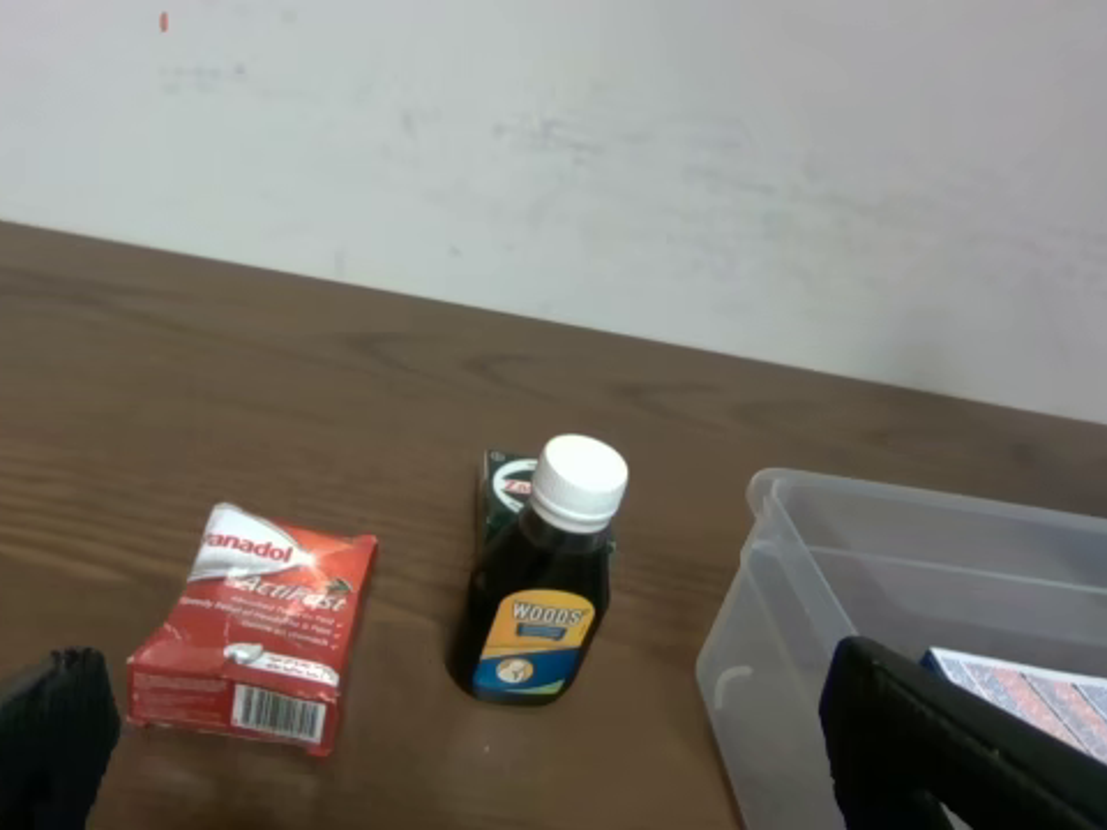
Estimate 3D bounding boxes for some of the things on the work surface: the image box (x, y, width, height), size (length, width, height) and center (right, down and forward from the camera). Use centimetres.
dark syrup bottle: [450, 436, 177, 269]; [4.6, 2.3, 11.2]; [-0.7, 6.4, 27.5] cm

